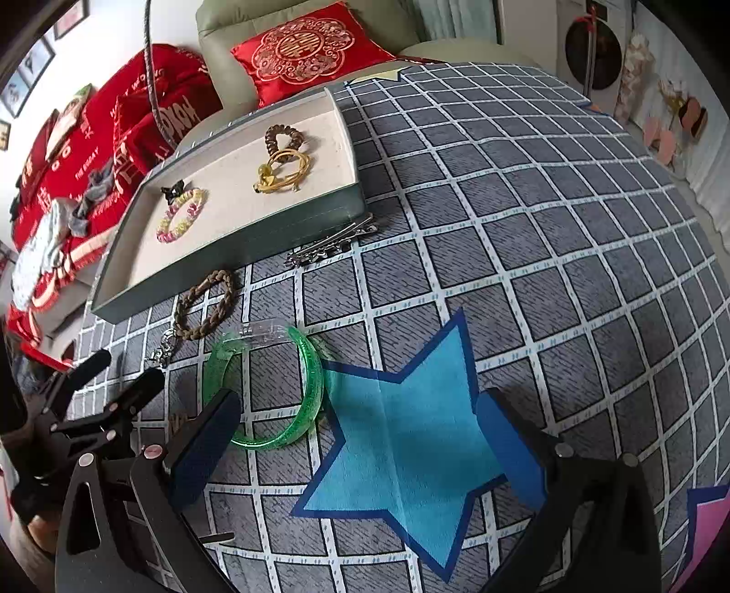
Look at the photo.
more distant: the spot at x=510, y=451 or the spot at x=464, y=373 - the spot at x=464, y=373
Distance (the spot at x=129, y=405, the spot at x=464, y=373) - 19 centimeters
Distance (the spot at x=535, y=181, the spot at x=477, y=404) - 17 centimeters
